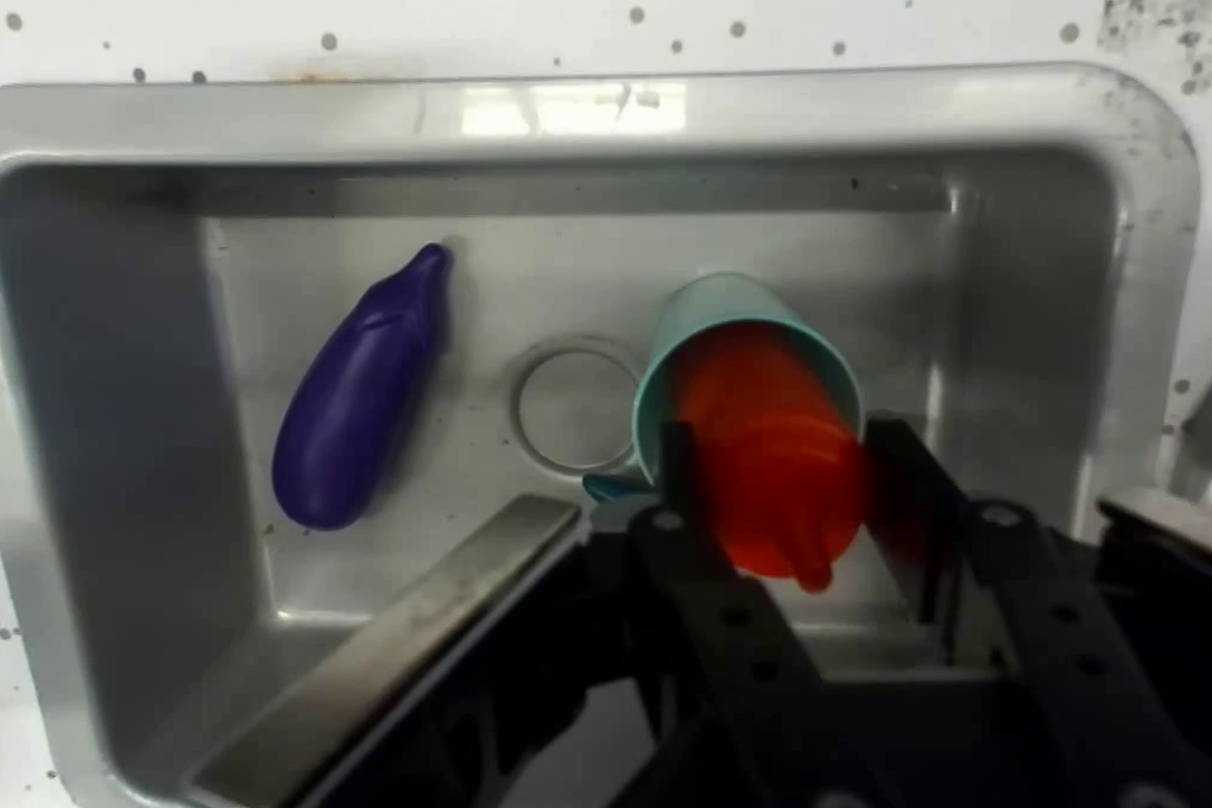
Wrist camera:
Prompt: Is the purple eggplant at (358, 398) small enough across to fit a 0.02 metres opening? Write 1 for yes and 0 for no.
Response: 0

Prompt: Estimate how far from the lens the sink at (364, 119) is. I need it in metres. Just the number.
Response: 0.168

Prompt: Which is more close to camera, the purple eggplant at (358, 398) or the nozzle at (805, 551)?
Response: nozzle

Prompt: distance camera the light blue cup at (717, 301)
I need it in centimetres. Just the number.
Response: 21.2

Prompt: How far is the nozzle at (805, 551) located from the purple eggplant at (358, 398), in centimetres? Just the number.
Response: 14.3

